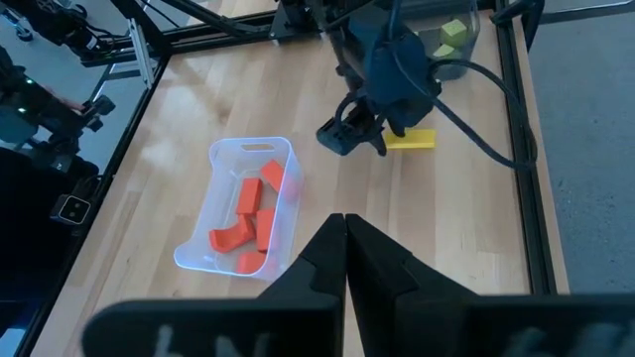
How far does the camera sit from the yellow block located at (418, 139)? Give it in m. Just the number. 0.479
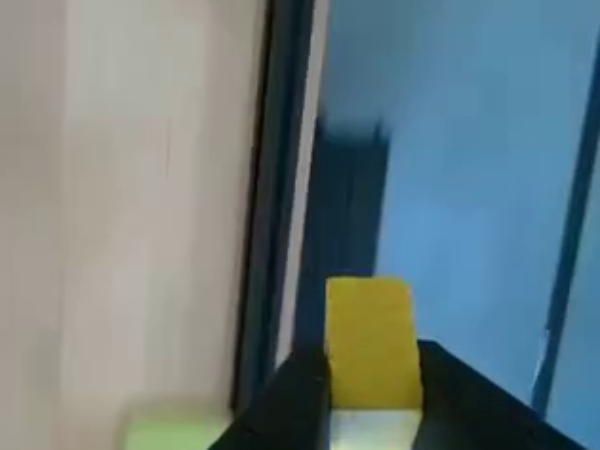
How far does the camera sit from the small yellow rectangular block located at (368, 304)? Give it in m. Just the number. 0.102
